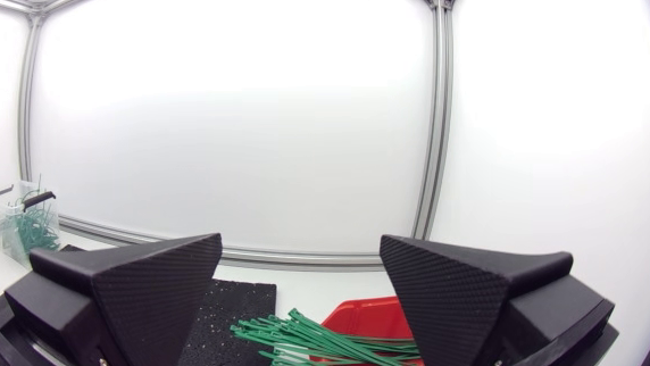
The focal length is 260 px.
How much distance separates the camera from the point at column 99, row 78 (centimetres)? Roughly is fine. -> The depth of the point at column 99, row 78 is 46 centimetres.
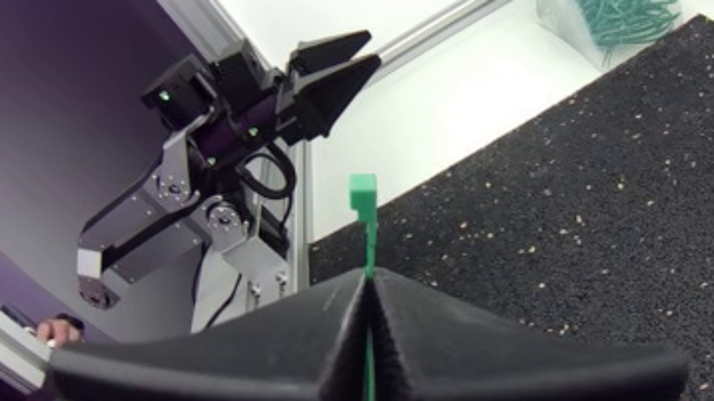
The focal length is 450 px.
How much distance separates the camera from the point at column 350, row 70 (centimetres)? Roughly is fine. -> The depth of the point at column 350, row 70 is 38 centimetres.
